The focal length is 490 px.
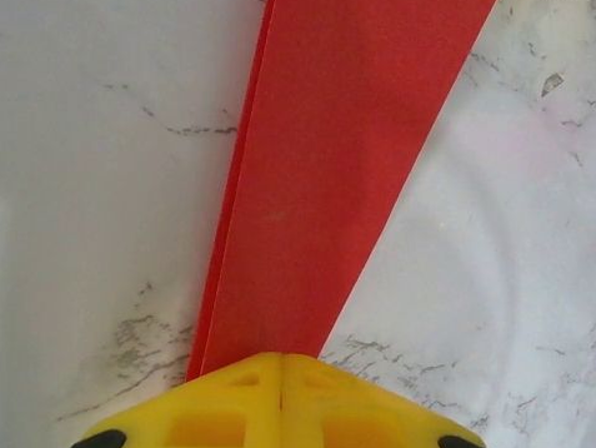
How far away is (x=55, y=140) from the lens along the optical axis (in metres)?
0.065

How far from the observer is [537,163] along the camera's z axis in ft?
0.512

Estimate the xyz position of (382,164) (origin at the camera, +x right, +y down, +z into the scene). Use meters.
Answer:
(0.017, -0.012, 0.102)

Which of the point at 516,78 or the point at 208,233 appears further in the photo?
the point at 516,78

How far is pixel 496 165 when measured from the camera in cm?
14.0

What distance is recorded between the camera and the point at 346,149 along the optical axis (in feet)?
0.311

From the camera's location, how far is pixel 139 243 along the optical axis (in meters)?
0.074

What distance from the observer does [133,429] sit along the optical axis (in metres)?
0.064

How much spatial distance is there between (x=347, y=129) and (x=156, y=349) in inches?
2.07

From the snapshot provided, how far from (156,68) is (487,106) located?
95 millimetres

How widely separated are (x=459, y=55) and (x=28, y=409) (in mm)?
111

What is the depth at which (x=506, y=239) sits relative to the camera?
0.488 feet

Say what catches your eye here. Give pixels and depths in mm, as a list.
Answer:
- red paper (352, 144): 96 mm

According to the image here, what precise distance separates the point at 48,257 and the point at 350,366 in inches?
2.71

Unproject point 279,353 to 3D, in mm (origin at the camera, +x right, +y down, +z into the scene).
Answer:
(-4, 24, 89)

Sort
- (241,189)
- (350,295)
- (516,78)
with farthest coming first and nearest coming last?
1. (516,78)
2. (350,295)
3. (241,189)

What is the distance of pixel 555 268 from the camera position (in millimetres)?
174

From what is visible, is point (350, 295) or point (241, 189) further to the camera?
point (350, 295)
